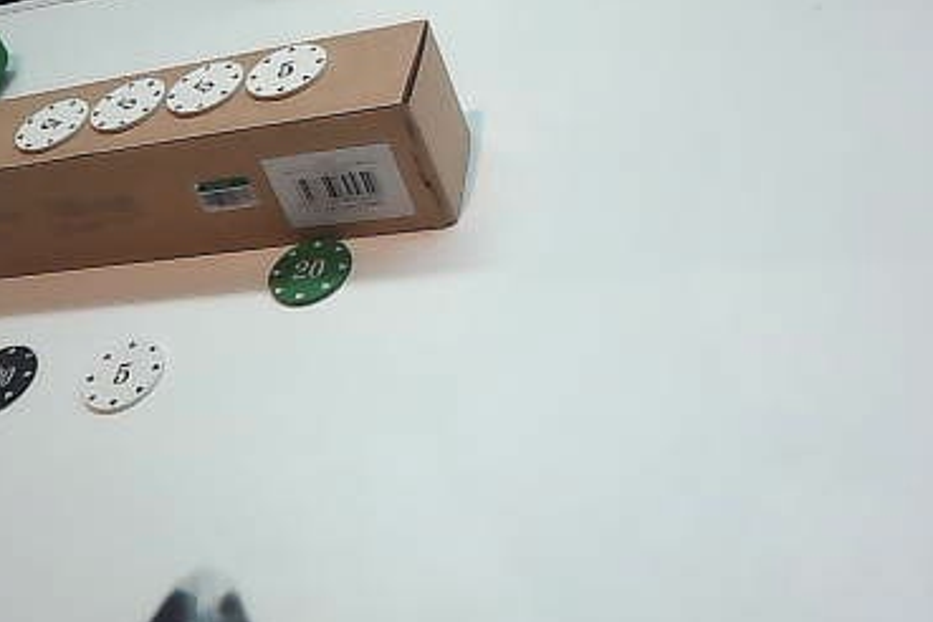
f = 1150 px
Going by the picture, should the rectangular box at (170, 178) be shifted left or right to make it more off-centre?
=> Left.
If I'm setting the chip at (309, 274) down, will it need less room than the rectangular box at (170, 178)?
=> Yes.
